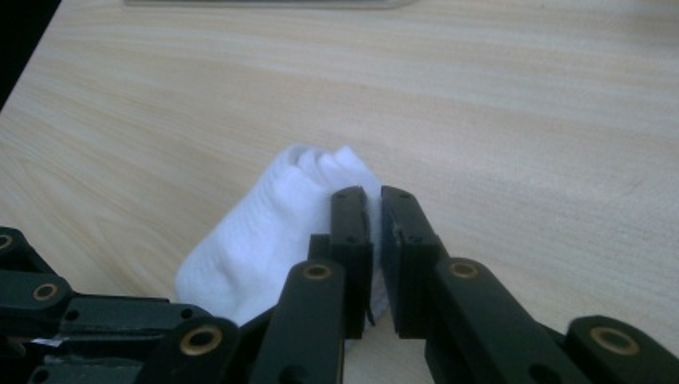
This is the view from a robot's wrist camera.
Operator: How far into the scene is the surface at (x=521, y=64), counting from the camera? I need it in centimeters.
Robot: The camera is 13.5 cm from the surface at (x=521, y=64).
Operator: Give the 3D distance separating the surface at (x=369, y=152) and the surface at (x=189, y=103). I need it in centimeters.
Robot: 12.5 cm
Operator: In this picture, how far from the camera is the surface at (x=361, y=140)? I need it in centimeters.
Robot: The surface at (x=361, y=140) sits about 15.7 cm away.
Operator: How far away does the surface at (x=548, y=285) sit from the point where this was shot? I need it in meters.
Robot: Looks like 0.114 m.
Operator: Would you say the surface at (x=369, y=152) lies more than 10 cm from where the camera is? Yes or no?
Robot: Yes
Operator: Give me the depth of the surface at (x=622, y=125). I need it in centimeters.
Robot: It's roughly 11.6 cm from the lens.
